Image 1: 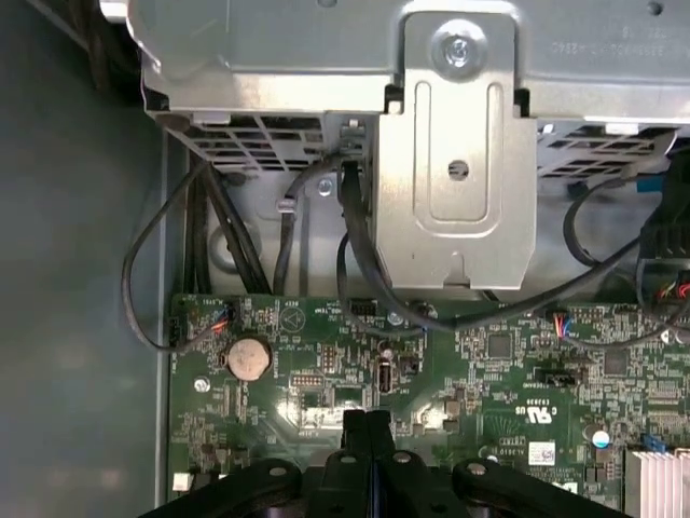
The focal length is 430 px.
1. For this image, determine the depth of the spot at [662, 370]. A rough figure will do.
21cm.
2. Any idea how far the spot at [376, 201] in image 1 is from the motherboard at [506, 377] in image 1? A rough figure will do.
13cm.
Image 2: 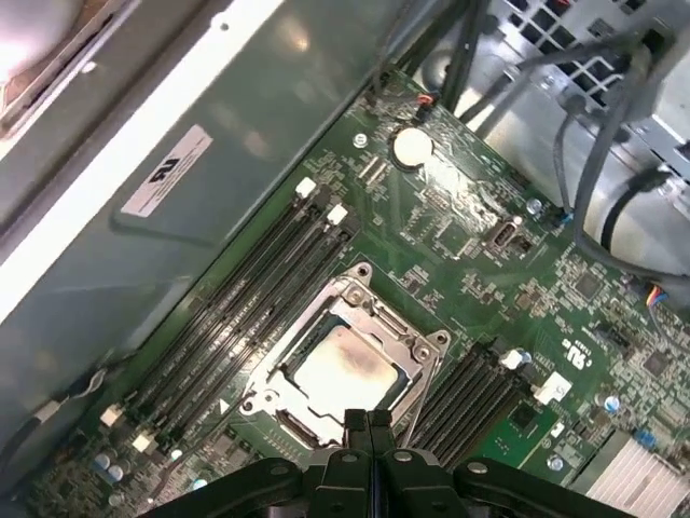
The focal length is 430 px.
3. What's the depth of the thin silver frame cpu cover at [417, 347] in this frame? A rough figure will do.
22cm.
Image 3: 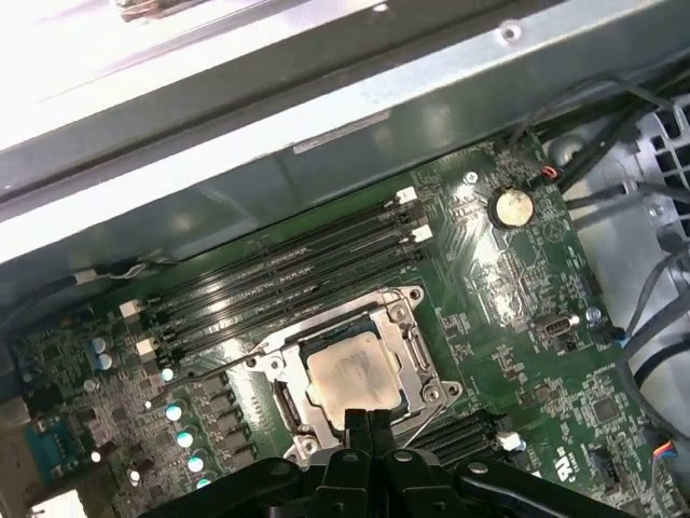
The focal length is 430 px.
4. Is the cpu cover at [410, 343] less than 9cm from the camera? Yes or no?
No.
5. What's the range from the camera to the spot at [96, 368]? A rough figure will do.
22cm.
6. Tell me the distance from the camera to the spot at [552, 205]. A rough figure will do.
23cm.
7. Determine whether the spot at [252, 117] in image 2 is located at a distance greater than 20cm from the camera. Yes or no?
No.
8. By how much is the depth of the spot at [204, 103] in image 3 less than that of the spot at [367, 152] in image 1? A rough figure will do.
7cm.
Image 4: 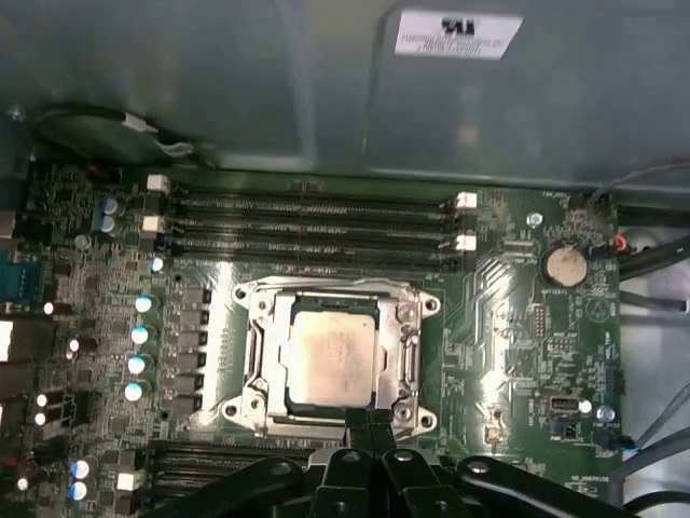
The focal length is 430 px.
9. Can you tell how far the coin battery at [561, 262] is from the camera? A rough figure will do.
21cm.
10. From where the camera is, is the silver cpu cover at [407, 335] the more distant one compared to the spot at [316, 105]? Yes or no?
Yes.
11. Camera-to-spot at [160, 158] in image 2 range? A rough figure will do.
11cm.
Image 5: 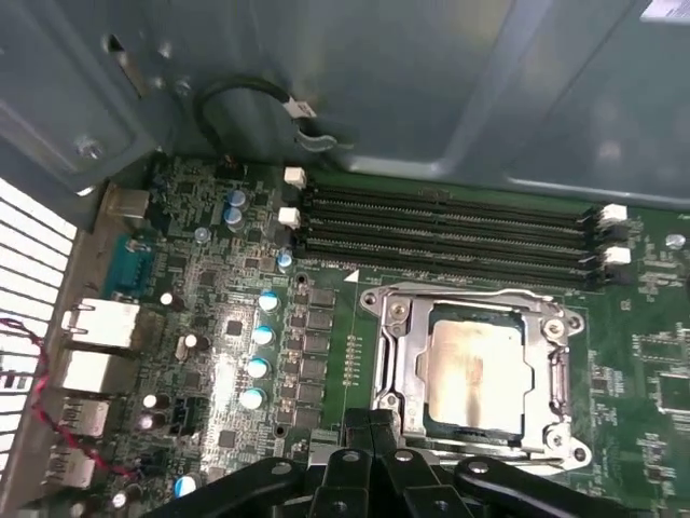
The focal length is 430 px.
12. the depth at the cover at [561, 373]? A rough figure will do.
18cm.
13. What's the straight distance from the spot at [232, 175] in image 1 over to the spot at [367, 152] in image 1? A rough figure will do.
10cm.
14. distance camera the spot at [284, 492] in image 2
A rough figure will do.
10cm.
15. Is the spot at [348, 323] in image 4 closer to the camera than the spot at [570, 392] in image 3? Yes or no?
Yes.
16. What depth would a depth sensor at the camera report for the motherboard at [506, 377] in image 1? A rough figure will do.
21cm.
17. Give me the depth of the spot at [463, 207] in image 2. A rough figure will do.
23cm.
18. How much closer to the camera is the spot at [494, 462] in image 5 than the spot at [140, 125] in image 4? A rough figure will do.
7cm.
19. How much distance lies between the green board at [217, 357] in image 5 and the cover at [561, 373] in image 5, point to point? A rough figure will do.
15cm.
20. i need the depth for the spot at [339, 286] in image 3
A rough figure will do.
23cm.
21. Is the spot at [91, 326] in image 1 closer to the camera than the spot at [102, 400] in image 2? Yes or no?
Yes.
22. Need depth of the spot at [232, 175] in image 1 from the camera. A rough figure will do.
22cm.
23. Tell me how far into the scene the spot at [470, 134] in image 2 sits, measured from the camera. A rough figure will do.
23cm.
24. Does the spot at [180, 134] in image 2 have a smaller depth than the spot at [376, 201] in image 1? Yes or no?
Yes.
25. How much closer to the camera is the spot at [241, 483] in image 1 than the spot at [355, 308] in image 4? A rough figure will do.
11cm.
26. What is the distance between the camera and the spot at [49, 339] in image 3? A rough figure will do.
22cm.
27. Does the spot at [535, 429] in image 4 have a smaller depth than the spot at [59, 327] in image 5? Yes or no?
No.
